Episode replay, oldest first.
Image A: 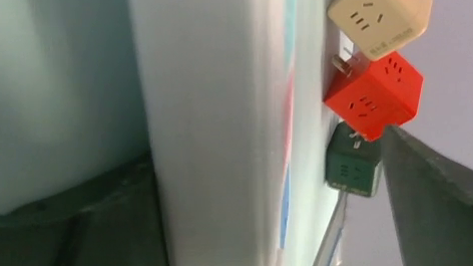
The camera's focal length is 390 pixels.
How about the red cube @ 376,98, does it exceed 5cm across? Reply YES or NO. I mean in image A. YES
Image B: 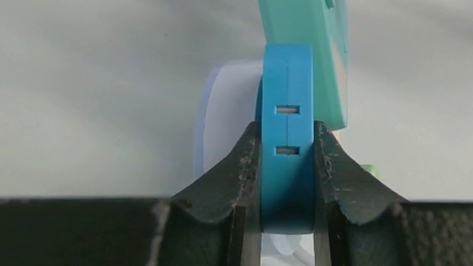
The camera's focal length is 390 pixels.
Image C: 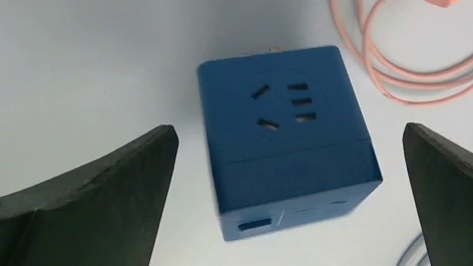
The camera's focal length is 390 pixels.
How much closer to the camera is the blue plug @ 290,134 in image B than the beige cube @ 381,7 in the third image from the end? 16.6cm
